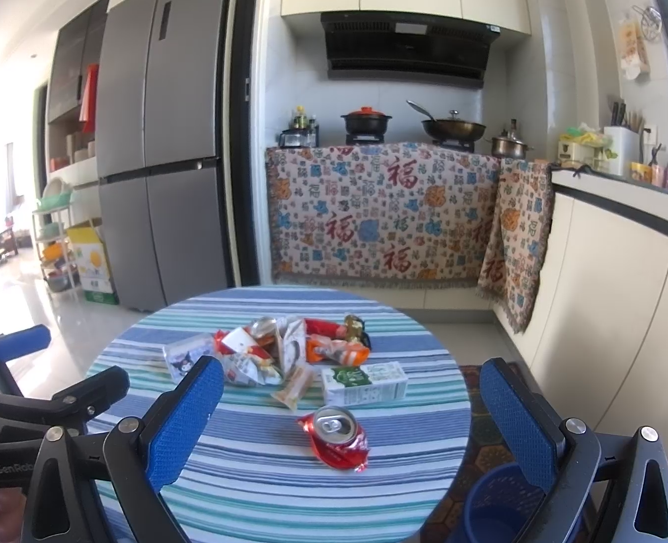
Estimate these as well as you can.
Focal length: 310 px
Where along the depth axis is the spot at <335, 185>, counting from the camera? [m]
1.184 m
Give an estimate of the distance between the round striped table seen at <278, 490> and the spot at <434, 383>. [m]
0.290 m
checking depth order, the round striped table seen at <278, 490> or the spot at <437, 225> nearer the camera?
the round striped table seen at <278, 490>
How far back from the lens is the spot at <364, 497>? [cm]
26.6 cm
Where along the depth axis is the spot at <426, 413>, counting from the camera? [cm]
38.6 cm
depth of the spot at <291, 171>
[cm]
118.1 cm
